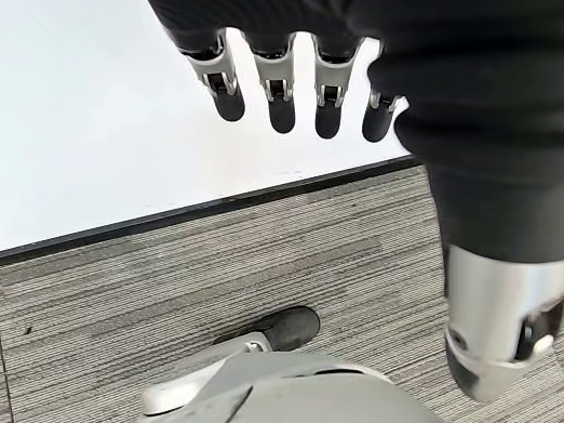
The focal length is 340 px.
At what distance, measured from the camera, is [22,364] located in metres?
0.516

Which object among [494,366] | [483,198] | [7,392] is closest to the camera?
[483,198]

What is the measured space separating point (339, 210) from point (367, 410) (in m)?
0.504

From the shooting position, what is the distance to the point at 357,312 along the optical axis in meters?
0.575

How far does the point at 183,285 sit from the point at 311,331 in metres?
0.222

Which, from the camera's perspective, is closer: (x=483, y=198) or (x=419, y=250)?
(x=483, y=198)

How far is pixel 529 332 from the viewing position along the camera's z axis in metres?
0.071

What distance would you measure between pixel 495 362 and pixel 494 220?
1.73 inches

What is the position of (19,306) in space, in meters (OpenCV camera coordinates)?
(-0.390, 0.142, 0.533)

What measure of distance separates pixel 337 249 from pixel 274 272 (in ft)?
0.388

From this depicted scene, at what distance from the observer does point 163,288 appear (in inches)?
21.85

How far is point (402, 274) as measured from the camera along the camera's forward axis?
597mm

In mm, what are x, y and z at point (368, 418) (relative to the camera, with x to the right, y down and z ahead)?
(30, 72, 116)

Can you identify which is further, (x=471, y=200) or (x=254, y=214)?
(x=254, y=214)

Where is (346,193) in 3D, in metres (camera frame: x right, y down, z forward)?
(0.120, -0.034, 0.622)

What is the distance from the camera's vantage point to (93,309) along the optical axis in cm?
54.0

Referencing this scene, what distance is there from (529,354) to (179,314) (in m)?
0.535

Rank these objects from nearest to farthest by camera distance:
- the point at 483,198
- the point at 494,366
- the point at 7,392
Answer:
the point at 483,198
the point at 494,366
the point at 7,392

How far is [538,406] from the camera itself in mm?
568

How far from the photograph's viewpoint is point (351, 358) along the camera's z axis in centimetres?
55.9

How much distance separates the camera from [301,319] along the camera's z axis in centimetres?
55.3

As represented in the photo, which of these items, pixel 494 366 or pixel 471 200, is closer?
pixel 471 200

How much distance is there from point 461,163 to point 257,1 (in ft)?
0.184
